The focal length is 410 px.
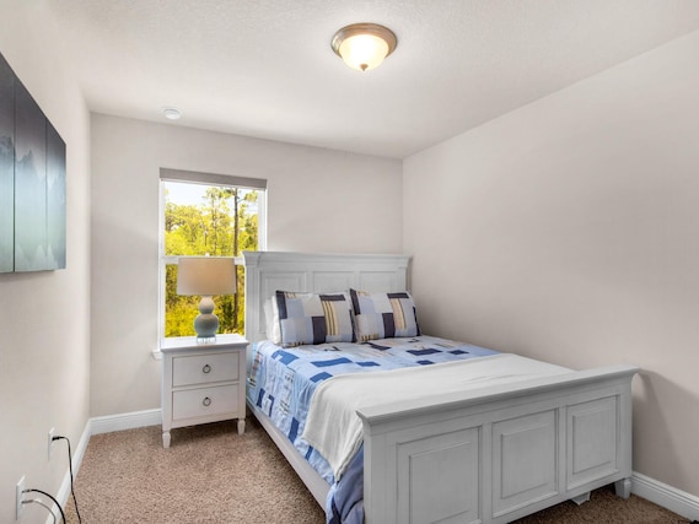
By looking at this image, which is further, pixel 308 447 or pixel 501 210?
pixel 501 210

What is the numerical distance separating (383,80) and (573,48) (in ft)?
3.46

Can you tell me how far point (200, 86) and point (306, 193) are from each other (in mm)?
1396

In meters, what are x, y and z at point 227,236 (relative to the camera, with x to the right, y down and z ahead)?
(-1.06, -0.23, 3.58)

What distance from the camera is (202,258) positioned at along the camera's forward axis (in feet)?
9.98

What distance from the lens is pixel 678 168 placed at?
6.85ft

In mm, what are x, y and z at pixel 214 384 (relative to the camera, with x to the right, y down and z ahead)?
(-971, 883, 2958)

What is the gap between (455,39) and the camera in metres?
2.11

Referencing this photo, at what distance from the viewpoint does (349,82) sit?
260cm

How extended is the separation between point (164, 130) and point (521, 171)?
279 centimetres

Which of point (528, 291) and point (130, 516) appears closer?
point (130, 516)

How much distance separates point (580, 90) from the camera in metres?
2.56

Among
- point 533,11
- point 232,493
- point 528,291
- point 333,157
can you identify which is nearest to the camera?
point 533,11

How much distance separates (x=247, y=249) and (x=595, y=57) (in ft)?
9.26

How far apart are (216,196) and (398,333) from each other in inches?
76.5

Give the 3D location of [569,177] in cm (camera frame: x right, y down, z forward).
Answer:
(142, -55, 263)

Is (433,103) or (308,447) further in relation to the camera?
(433,103)

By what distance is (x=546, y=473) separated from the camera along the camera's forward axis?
185 cm

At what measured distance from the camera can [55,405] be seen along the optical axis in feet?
6.49

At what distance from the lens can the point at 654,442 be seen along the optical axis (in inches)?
85.7

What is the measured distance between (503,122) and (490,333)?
1633 mm

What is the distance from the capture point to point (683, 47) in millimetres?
2071

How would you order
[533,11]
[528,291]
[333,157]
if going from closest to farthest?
[533,11]
[528,291]
[333,157]
